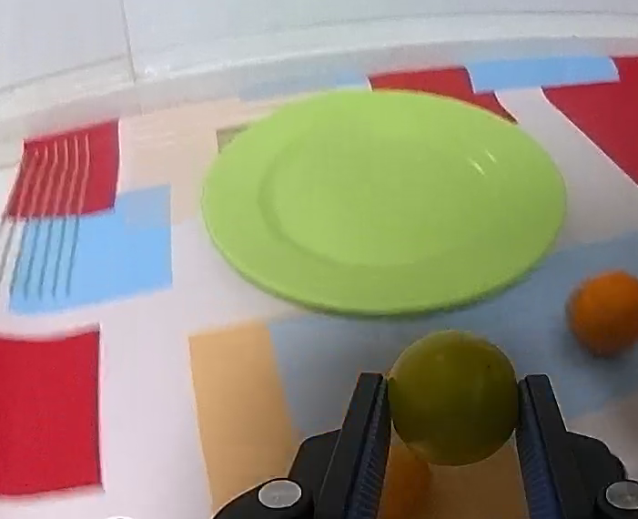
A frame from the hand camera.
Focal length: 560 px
* **line length the green fruit located at (453, 398) to the green plate located at (382, 198):** 24.4 cm.
* **shallower of the green plate located at (382, 198) and the point at (546, 489):** The point at (546, 489).
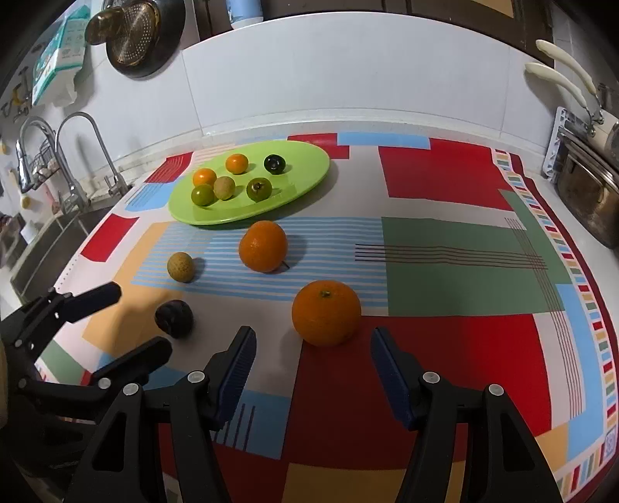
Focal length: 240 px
* **line length the point at (369, 67) to the patchwork mat located at (444, 263):** 32.9 cm.
* **shallower of the patchwork mat located at (444, 263) and the point at (153, 192):** The patchwork mat located at (444, 263).
